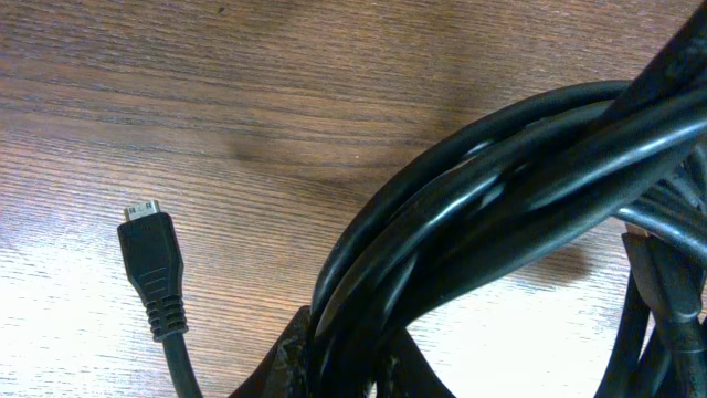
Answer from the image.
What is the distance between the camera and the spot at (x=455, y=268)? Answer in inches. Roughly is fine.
3 inches, roughly.
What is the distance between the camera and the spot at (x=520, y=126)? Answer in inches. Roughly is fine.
3 inches, roughly.
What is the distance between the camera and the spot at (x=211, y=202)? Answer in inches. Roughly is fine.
6 inches, roughly.
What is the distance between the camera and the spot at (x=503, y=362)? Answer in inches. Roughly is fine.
7 inches, roughly.
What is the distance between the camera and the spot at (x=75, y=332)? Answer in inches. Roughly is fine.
6 inches, roughly.
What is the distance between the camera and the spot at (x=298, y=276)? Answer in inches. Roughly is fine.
6 inches, roughly.
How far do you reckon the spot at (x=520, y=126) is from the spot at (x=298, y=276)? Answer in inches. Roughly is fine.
My estimate is 4 inches.
